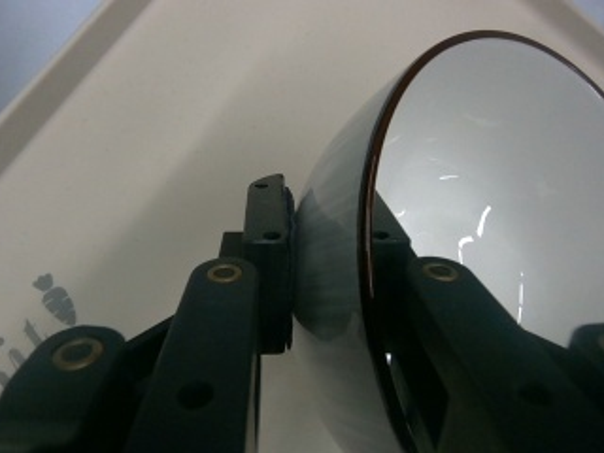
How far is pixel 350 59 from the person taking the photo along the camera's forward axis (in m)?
0.189

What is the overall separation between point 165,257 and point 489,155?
11.4 cm

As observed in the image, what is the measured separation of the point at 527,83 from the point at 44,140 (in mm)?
154

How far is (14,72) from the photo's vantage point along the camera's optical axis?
0.145 meters

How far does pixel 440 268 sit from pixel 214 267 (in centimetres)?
4.1

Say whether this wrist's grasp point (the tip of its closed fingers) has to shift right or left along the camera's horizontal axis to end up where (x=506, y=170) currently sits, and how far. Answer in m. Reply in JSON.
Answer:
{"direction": "right", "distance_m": 0.056}

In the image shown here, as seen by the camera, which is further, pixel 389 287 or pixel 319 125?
pixel 319 125

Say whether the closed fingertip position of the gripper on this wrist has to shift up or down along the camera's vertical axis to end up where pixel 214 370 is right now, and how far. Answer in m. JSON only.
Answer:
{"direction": "down", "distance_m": 0.017}

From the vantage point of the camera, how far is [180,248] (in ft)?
0.501

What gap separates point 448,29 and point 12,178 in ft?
0.679

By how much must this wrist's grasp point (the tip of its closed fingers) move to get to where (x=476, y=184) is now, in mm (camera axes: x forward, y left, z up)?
(18, -50, 15)

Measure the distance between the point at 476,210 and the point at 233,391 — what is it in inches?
4.35

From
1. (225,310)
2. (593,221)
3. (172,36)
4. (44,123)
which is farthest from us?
(172,36)

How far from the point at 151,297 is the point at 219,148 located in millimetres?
64

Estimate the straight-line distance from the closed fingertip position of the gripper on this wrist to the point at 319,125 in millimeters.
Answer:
81

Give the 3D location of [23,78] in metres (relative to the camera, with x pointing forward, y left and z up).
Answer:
(0.146, 0.104, 0.055)

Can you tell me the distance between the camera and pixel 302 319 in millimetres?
86

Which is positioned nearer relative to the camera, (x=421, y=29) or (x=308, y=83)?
(x=308, y=83)

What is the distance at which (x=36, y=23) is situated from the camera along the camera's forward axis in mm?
150

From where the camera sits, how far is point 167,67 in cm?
16.1

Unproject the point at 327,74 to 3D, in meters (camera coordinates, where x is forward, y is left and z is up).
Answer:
(0.184, -0.011, 0.068)

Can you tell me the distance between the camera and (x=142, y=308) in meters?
0.145

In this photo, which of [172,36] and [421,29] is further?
[421,29]

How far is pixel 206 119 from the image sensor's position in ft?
0.536

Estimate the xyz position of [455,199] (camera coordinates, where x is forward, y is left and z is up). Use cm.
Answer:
(13.4, -4.9, 0.9)

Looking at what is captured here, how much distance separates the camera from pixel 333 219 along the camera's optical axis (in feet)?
0.265

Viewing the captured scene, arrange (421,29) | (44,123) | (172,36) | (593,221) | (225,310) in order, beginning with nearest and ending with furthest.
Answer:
1. (225,310)
2. (593,221)
3. (44,123)
4. (172,36)
5. (421,29)
